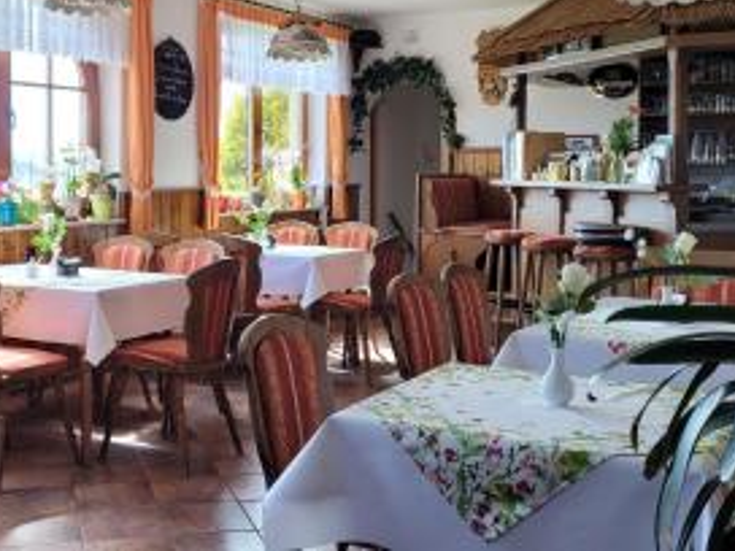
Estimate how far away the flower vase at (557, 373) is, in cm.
257.2
